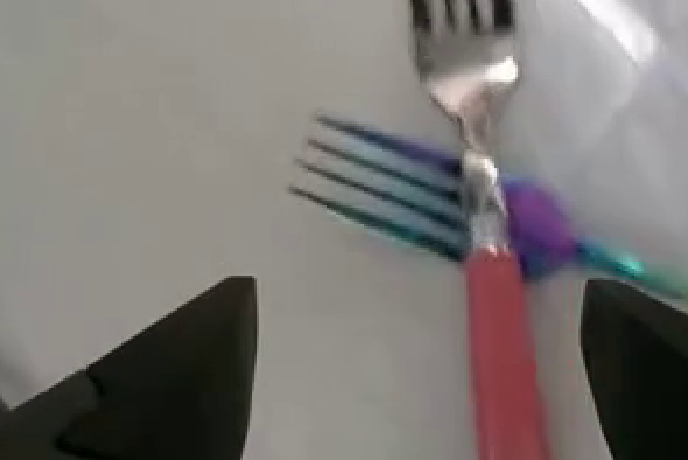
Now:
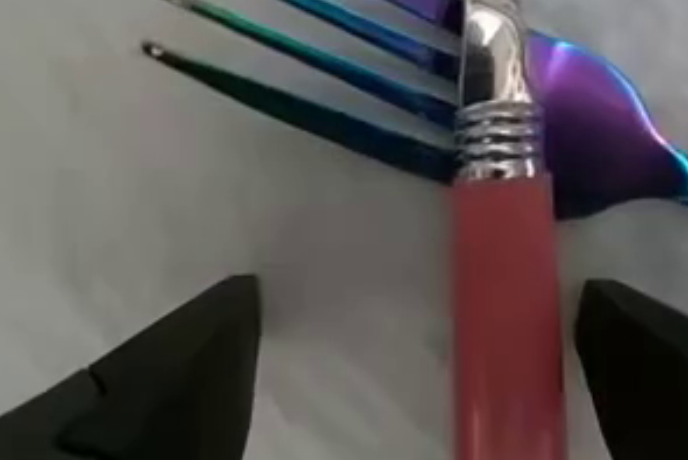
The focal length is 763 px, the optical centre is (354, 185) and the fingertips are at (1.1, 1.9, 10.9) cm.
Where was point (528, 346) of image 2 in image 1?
[516, 366]
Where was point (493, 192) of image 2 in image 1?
[486, 255]
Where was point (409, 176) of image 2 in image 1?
[441, 250]
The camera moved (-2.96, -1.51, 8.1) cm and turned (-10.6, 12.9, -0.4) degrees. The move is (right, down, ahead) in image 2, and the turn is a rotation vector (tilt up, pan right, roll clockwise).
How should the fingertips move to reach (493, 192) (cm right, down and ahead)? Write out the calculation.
Same point in image 1: (486, 255)
Lens distortion: small
Corrected for the turn = (486, 255) rotated by (10.6, -12.9, 0.4) degrees = (312, 113)
Shift in x = 312 − 493 = -181 px
Pixels from centre = 312 − 354 = -42 px
Depth = (focal length × move right − pixels from centre × move ahead) ÷ shift = (763 × (-2.96) − (-42) × 8.1) ÷ (-181) = (-2258.48 − (-340.2)) ÷ (-181) = -1918.28 ÷ (-181) = 10.6 cm
Right of the camera = (x − centre x) × depth ÷ focal length = (493 − 354) × 10.6 ÷ 763 = 1.9 cm
Down from the camera = (y − centre y) × depth ÷ focal length = (192 − 185) × 10.6 ÷ 763 = 0.1 cm
From the fingertips = (right, down, depth) − fingertips = (1.9, 0.1, 10.6) − (1.1, 1.9, 10.9) = (0.8, -1.8, -0.3) cm
Is that point where the fingertips would close? maybe
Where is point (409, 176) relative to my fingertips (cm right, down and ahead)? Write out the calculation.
Same point in image 1: (441, 250)
Lens distortion: small
Corrected for the turn = (441, 250) rotated by (10.6, -12.9, 0.4) degrees = (268, 108)
Shift in x = 268 − 409 = -141 px
Pixels from centre = 268 − 354 = -86 px
Depth = (focal length × move right − pixels from centre × move ahead) ÷ shift = (763 × (-2.96) − (-86) × 8.1) ÷ (-141) = (-2258.48 − (-696.6)) ÷ (-141) = -1561.88 ÷ (-141) = 11.1 cm
Right of the camera = (x − centre x) × depth ÷ focal length = (409 − 354) × 11.1 ÷ 763 = 0.8 cm
Down from the camera = (y − centre y) × depth ÷ focal length = (176 − 185) × 11.1 ÷ 763 = -0.1 cm
From the fingertips = (right, down, depth) − fingertips = (0.8, -0.1, 11.1) − (1.1, 1.9, 10.9) = (-0.3, -2.0, 0.2) cm
Is that point where the fingertips would close? maybe
